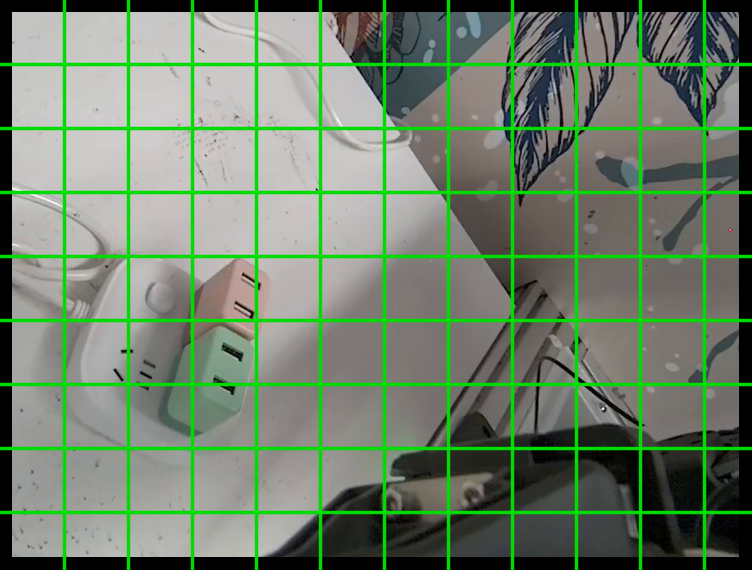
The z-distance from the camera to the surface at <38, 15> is 38 cm.
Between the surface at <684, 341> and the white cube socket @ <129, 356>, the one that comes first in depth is the white cube socket @ <129, 356>.
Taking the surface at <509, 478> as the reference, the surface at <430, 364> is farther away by 41 cm.
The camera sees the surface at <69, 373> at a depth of 30 cm.
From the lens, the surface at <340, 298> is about 49 cm away.
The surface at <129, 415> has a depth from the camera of 30 cm.
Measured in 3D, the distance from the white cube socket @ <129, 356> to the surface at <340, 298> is 21 cm.
